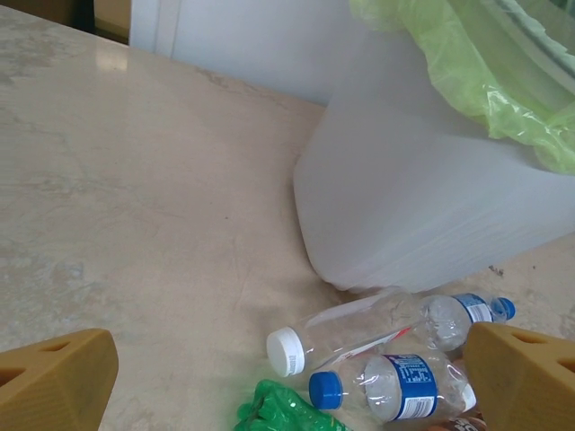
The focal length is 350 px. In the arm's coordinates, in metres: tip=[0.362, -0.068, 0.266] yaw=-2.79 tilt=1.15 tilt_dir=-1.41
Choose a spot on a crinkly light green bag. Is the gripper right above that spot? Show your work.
Crinkly light green bag: at (499, 66)
Going straight down, the gripper lands at: (163, 430)
Gap right in the picture ≈ 0.100 m
Gap up in the picture ≈ 0.138 m
Picture right, in the arm's axes = (cos(yaw), sin(yaw)) = (cos(-2.79), sin(-2.79)) = (-0.939, -0.344)
Picture up, in the arm's axes = (-sin(yaw), cos(yaw)) = (0.344, -0.939)
Move = gap right × picture right + gap up × picture up = 0.100 × (-0.939, -0.344) + 0.138 × (0.344, -0.939) = (-0.046, -0.164) m
Target = tip + move = (0.362, -0.068) + (-0.046, -0.164) = (0.316, -0.232) m
Length of the move = √((-0.046)² + (-0.164)²) = 0.170 m
Lined up (within 0.02 m)? 0.170 ≥ 0.02, so no
